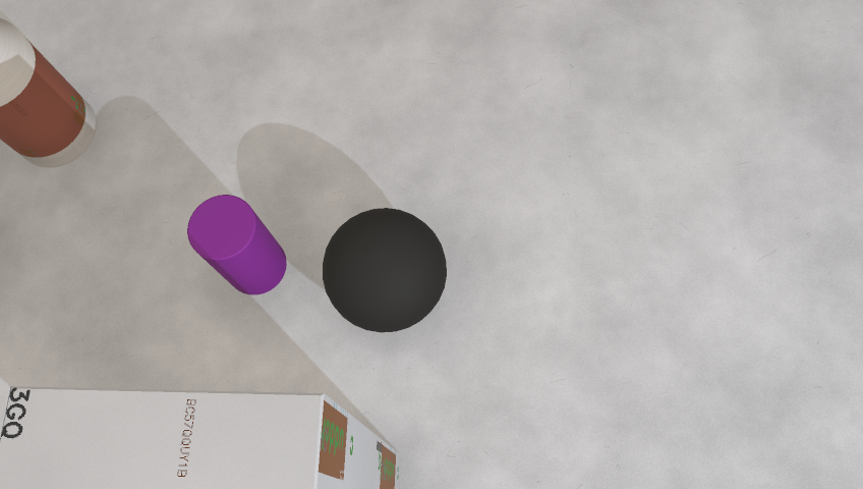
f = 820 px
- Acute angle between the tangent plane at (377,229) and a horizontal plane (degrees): 22 deg
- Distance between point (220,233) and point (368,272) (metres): 0.080 metres
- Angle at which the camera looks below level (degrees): 70 deg
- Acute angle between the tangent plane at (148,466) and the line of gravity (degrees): 90 deg
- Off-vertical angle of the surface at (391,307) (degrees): 36 deg
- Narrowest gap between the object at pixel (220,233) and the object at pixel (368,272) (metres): 0.031 metres
